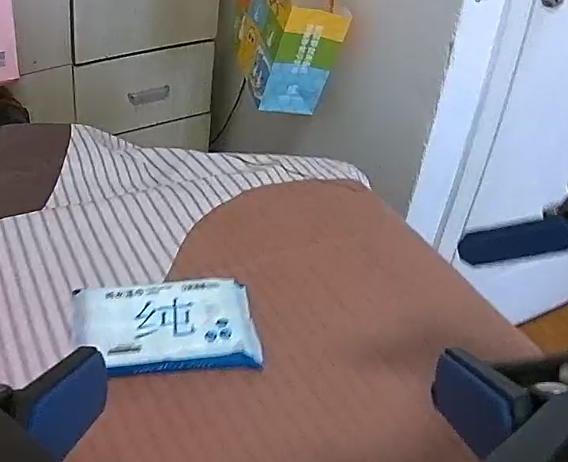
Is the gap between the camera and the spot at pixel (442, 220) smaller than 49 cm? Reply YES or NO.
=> NO
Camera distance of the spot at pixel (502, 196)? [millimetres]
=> 1020 mm
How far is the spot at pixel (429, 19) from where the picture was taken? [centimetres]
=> 77.9 cm
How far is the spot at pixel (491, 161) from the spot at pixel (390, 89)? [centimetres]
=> 21.8 cm
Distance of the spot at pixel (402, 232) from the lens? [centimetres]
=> 55.0 cm
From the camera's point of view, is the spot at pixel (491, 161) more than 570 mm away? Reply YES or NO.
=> YES
